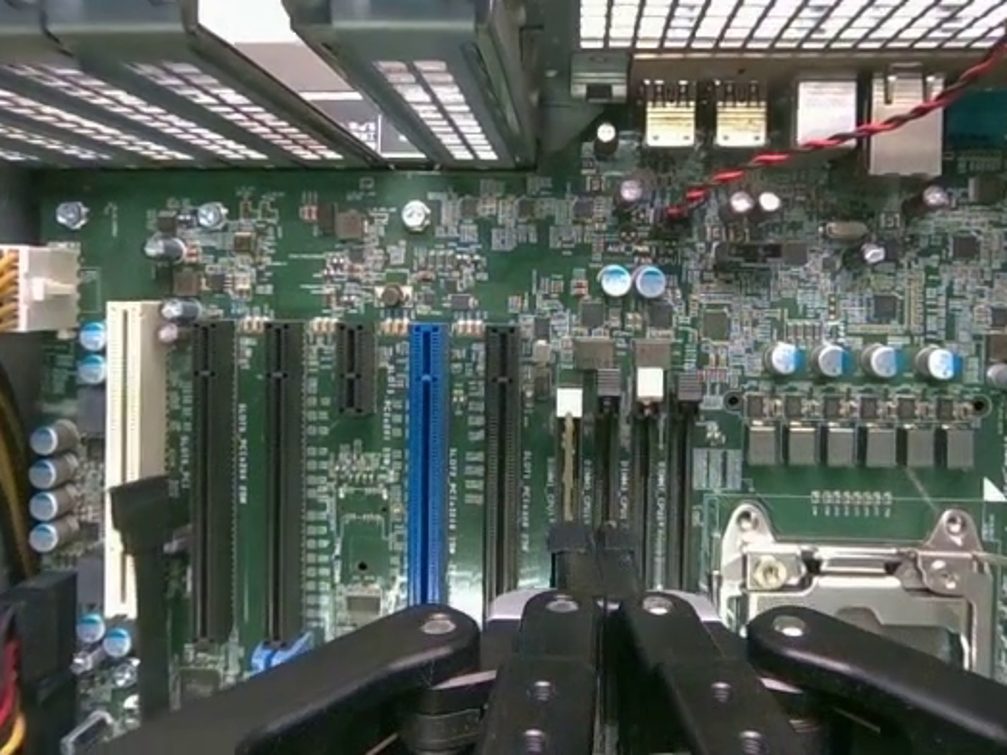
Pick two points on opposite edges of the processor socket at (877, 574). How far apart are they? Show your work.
Real span: about 7.4 cm
Endpoints: (722, 546), (992, 595)
Apparent span = sqrt((992 - 722)^2 + (595 - 546)^2) = 274 px
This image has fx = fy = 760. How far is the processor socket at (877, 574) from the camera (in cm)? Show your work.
Distance = focal length * real span / apparent span = 760 * 7.4 / 274 = 20.5 cm
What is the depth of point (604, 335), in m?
0.209
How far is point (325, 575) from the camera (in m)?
0.214
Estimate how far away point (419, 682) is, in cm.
9.3
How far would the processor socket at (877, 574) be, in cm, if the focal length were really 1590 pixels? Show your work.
Distance = focal length * real span / apparent span = 1590 * 7.4 / 274 = 42.9 cm
